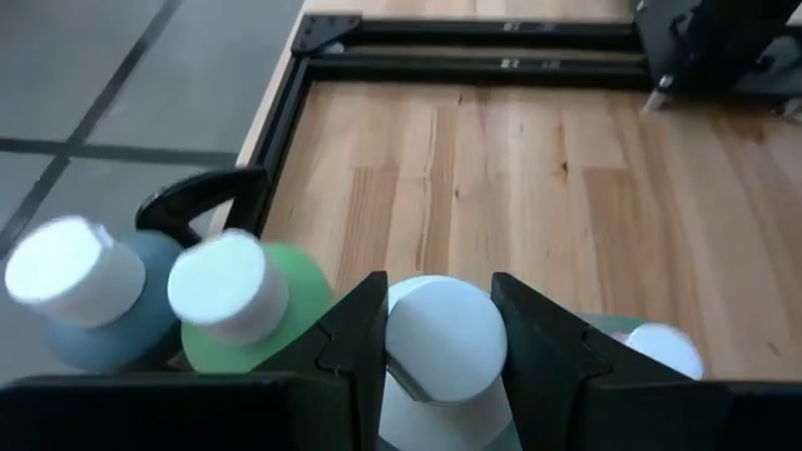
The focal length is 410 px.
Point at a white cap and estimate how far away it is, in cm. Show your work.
Position in the image: (73, 271)
Opposite edges: (55, 318), (98, 225)
Apparent size = √((98 − 55)² + (318 − 225)²) = 102 px
Physical size ≈ 2.9 cm
Distance from the camera = focal length × physical size / apparent size = 410 × 2.9 / 102 = 11.7 cm
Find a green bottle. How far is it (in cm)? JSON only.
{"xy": [248, 292], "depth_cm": 10.8}
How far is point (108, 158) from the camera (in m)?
1.491
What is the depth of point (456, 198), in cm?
32.2
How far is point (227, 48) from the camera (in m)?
1.790
